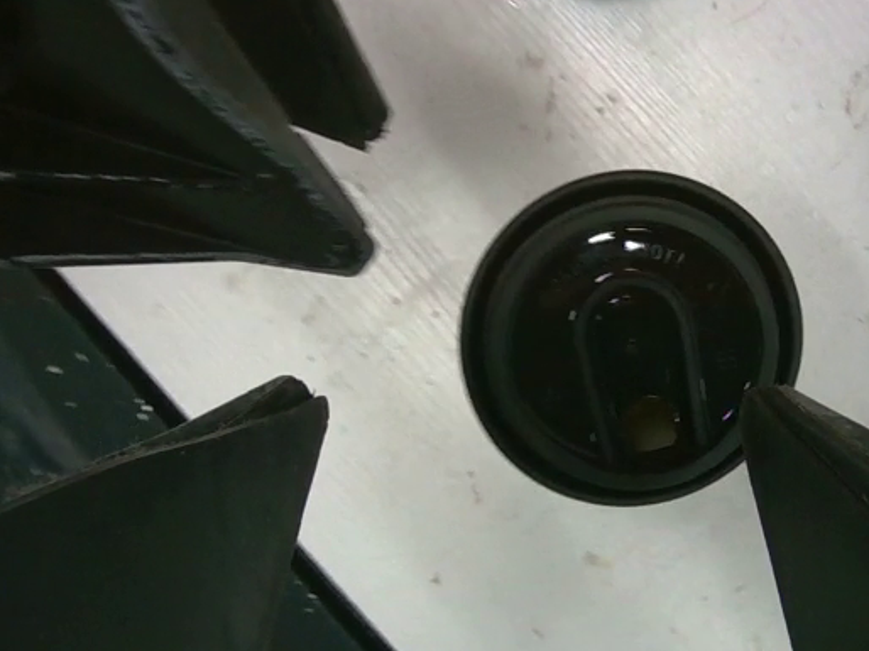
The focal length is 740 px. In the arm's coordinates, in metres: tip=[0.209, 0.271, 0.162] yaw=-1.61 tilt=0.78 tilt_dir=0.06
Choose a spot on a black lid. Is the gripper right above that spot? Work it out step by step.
Black lid: at (629, 313)
Where the gripper would land: (542, 365)
Offset right in the picture ≈ 0.021 m
Offset up in the picture ≈ 0.013 m
Picture right, in the arm's axes = (cos(yaw), sin(yaw)) = (cos(-1.61), sin(-1.61)) = (-0.039, -0.999)
Picture up, in the arm's axes = (-sin(yaw), cos(yaw)) = (0.999, -0.039)
Move = offset right × picture right + offset up × picture up = 0.021 × (-0.039, -0.999) + 0.013 × (0.999, -0.039) = (0.012, -0.021) m
New position = tip + move = (0.209, 0.271) + (0.012, -0.021) = (0.221, 0.250) m
Distance to move = √(0.012² + (-0.021)²) = 0.024 m
Lined up (within 0.02 m)? 0.024 ≥ 0.02, so no
